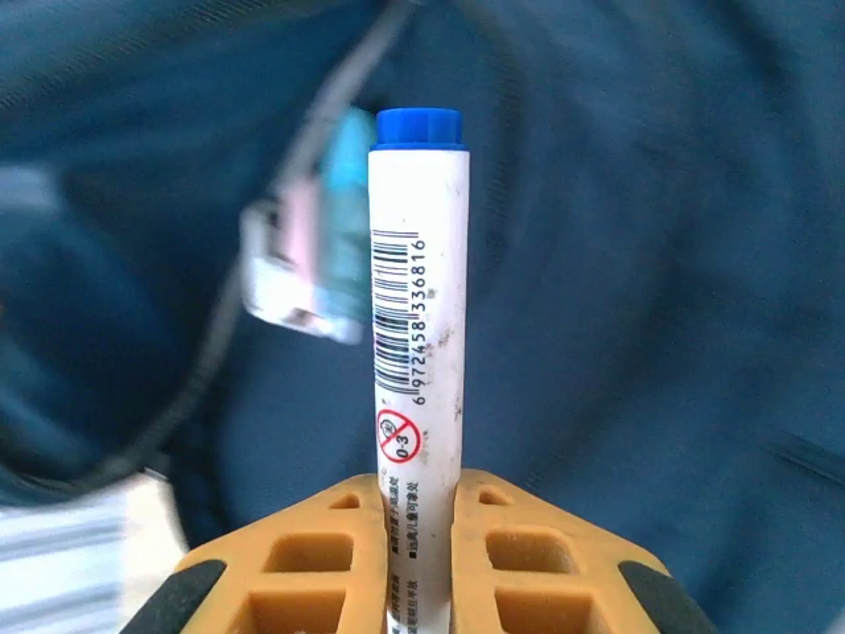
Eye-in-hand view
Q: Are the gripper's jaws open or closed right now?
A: They are closed around a marker.
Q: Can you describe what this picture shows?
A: An orange gripper holds a white marker with a blue end, a barcode and printed text, in front of blurry dark blue fabric with a few pale items on it.
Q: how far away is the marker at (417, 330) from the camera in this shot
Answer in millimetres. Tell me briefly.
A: 72 millimetres, roughly.
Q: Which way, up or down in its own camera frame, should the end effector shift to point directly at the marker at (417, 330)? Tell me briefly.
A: Head up to aim at the marker at (417, 330).
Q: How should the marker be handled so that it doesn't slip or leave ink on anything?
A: Keep a firm but gentle hold on its barrel and leave the cap on.
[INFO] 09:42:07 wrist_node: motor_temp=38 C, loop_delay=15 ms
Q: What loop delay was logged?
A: 15 ms
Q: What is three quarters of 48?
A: Three quarters of 48 is 36.
